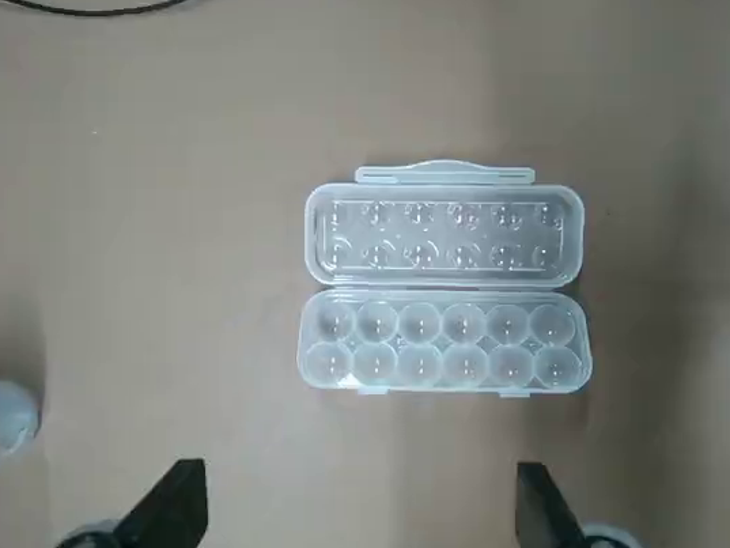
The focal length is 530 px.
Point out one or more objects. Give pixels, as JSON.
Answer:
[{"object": "clear egg carton", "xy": [445, 298]}]

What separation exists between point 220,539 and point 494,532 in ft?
1.066

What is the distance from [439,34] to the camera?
585mm

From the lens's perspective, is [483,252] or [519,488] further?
[483,252]

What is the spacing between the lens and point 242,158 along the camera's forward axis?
23.99 inches

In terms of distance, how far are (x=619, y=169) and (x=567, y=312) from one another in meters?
0.168

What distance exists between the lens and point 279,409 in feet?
2.015

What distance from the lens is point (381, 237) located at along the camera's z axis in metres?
0.599

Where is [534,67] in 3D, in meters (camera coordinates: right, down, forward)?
(0.186, -0.226, 0.577)

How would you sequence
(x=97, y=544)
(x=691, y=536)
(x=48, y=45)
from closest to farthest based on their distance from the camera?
1. (x=97, y=544)
2. (x=691, y=536)
3. (x=48, y=45)

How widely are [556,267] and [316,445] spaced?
342 mm

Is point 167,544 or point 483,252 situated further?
point 483,252

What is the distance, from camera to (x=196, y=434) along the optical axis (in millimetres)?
625

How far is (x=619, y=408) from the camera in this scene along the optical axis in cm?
57.5

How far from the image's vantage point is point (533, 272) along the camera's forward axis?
0.580 meters

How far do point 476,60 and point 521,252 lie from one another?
21.6cm

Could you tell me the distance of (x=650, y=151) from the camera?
1.860 feet

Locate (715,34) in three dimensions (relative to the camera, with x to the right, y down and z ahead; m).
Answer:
(0.378, -0.258, 0.557)
